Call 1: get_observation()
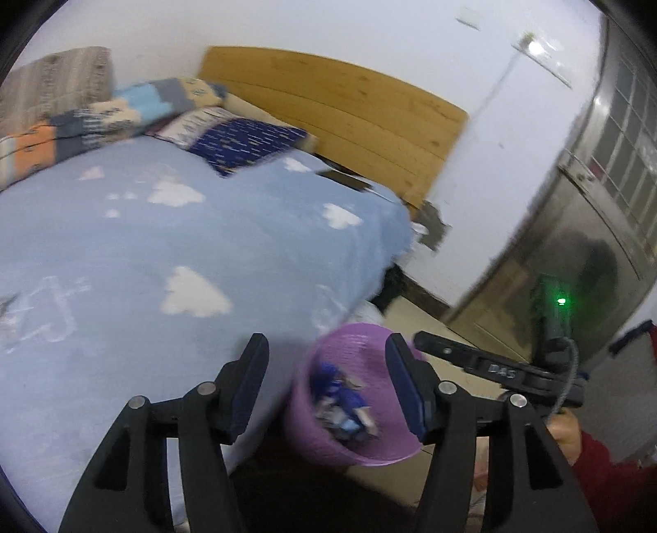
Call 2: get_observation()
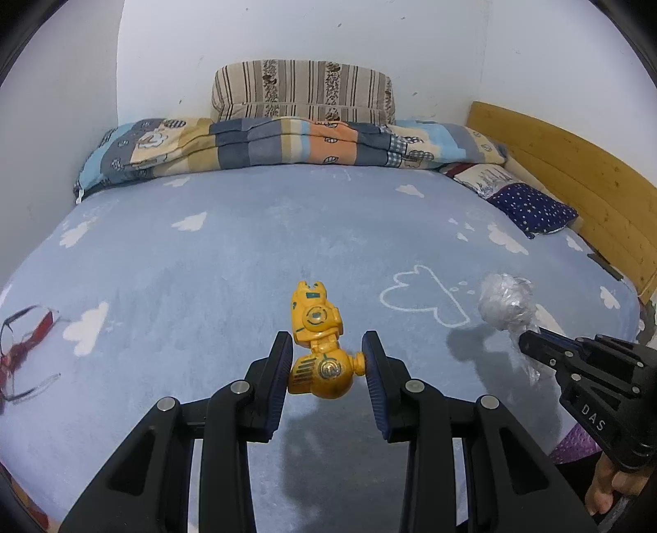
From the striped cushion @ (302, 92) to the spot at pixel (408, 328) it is 0.973 m.
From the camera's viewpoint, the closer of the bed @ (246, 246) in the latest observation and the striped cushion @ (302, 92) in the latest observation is the bed.
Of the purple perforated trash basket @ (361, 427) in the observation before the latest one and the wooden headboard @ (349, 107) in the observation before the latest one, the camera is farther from the wooden headboard.
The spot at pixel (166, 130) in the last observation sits 0.671 m from the camera.
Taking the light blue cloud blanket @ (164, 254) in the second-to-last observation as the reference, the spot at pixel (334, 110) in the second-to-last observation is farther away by 0.439 m.
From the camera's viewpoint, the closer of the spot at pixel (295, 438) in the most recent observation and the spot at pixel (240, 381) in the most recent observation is the spot at pixel (240, 381) in the most recent observation.
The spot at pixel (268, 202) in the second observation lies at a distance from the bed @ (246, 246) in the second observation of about 0.180 m.
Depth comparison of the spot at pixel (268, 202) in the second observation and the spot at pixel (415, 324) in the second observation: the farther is the spot at pixel (268, 202) in the second observation.
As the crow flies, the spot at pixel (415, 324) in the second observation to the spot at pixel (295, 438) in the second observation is 0.191 m.
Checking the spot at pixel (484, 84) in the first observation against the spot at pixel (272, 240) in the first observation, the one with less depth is the spot at pixel (272, 240) in the first observation.
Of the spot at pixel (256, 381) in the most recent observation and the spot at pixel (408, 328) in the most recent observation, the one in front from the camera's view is the spot at pixel (256, 381) in the most recent observation.
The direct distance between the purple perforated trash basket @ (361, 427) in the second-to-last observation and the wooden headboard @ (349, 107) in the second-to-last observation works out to 0.921 m.
